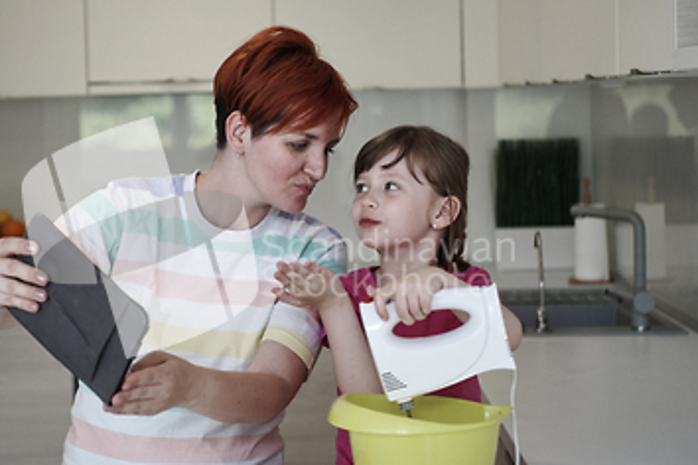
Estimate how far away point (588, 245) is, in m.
2.648
